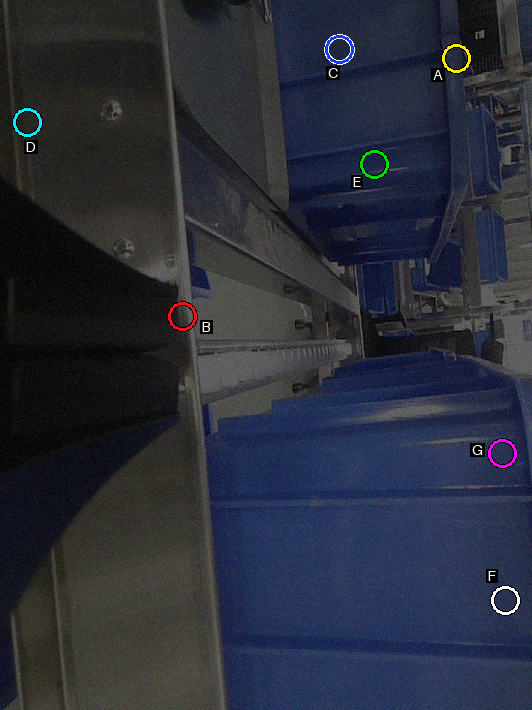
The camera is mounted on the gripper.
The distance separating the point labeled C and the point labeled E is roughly 10 centimetres.
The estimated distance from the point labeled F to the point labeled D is 29 centimetres.
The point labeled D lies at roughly 23 centimetres from the camera.
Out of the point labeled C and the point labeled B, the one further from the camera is the point labeled C.
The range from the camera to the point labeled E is 46 centimetres.
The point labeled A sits 43 centimetres from the camera.
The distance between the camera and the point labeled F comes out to 24 centimetres.
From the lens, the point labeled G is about 24 centimetres away.
